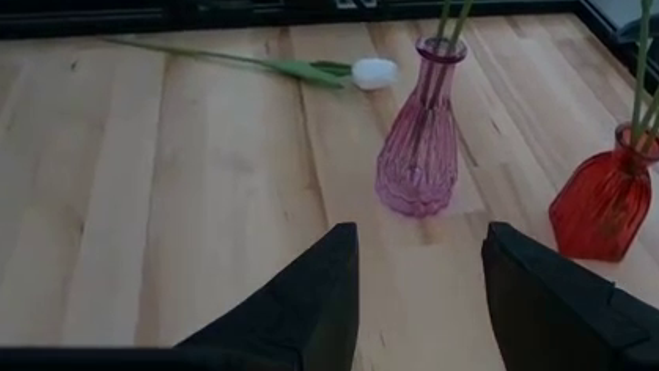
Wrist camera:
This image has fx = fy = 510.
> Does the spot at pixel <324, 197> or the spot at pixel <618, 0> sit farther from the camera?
The spot at pixel <618, 0>, I'd say.
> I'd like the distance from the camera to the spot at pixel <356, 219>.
41.0 centimetres.
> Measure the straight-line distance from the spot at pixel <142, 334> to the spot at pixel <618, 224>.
Just about 33.9 centimetres.
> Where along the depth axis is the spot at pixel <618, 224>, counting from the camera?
Roughly 35.7 centimetres.
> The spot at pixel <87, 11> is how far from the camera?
The depth is 58.1 centimetres.
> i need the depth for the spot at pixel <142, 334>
About 34.7 centimetres from the camera.
